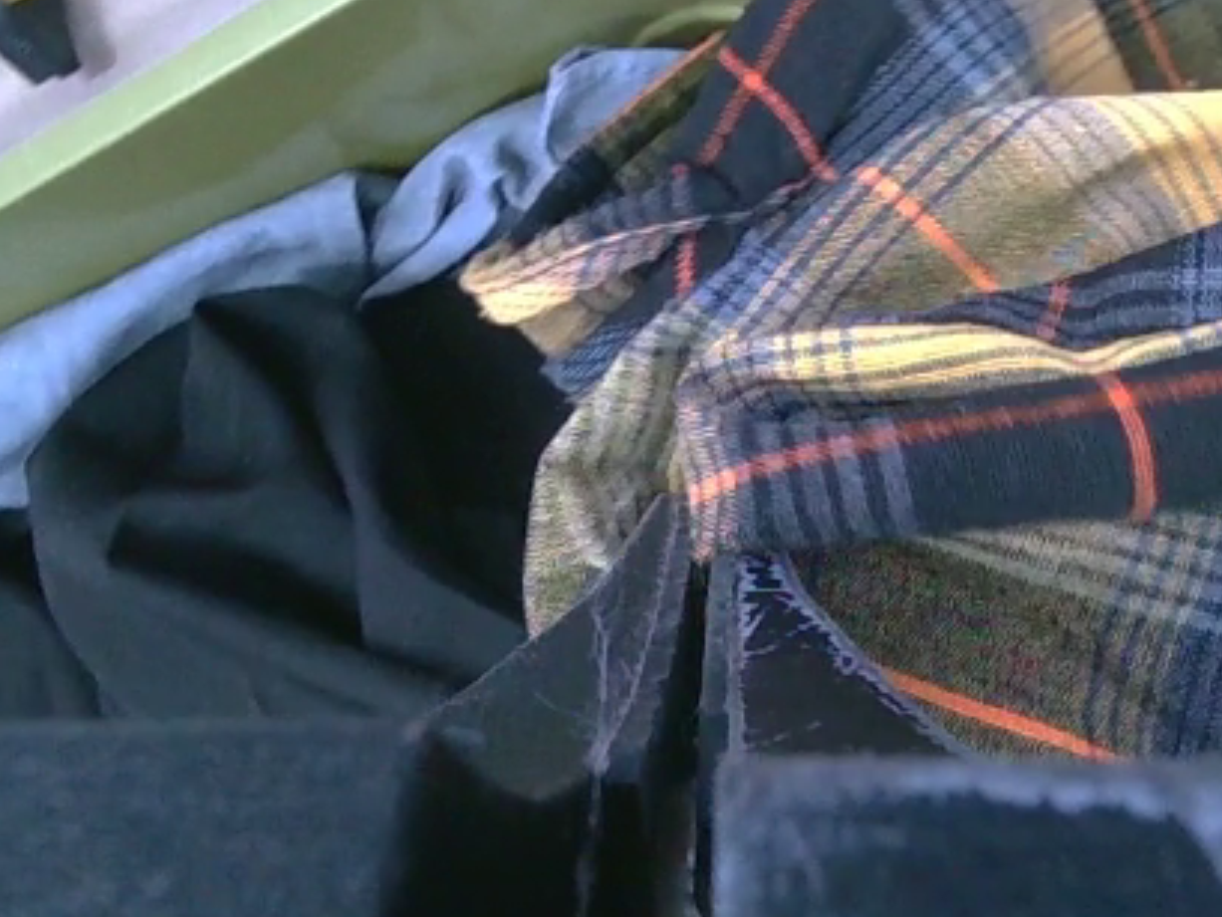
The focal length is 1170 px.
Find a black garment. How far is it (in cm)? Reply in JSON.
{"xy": [273, 533], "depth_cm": 19.6}
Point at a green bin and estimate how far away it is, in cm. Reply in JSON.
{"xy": [446, 13], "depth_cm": 18.4}
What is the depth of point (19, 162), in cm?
18.8
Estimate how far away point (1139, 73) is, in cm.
23.6
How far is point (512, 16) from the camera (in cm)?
19.0
